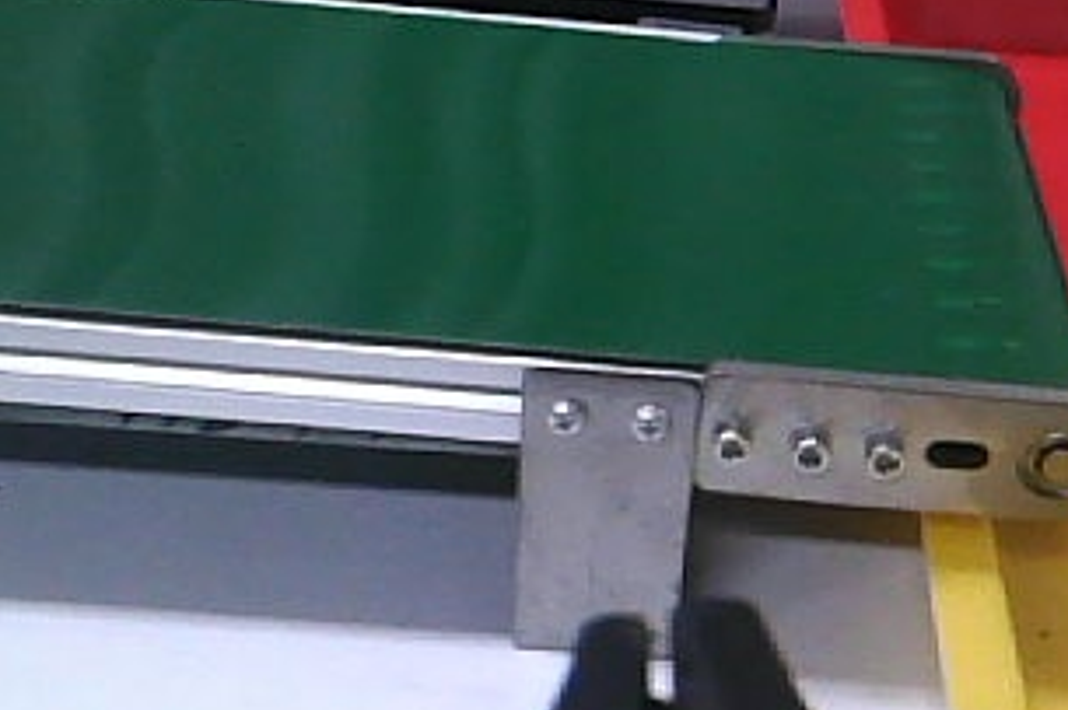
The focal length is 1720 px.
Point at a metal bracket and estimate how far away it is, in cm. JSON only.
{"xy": [607, 452], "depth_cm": 32.5}
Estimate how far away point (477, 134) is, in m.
0.39
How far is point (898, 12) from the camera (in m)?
0.62
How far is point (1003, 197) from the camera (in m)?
0.39
